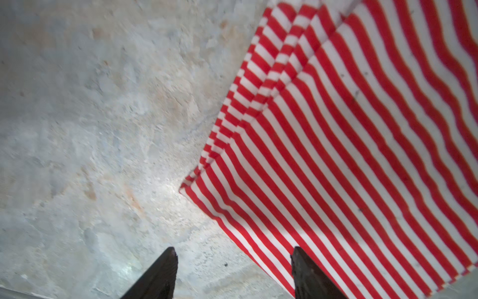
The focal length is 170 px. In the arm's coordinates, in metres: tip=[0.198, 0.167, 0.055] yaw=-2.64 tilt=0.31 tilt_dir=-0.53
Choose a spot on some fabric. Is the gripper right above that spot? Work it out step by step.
Fabric: at (337, 167)
Where the gripper would land: (237, 214)
Gap right in the picture ≈ 0.072 m
Gap up in the picture ≈ 0.039 m
Picture right, in the arm's axes = (cos(yaw), sin(yaw)) = (cos(-2.64), sin(-2.64)) = (-0.877, -0.481)
Picture up, in the arm's axes = (-sin(yaw), cos(yaw)) = (0.481, -0.877)
Move = gap right * picture right + gap up * picture up = 0.072 * (-0.877, -0.481) + 0.039 * (0.481, -0.877) = (-0.044, -0.069) m
Target = tip + move = (0.198, 0.167) + (-0.044, -0.069) = (0.154, 0.098) m
Distance to move = sqrt((-0.044)^2 + (-0.069)^2) = 0.082 m
Lined up (within 0.02 m)? 0.082 >= 0.02, so no
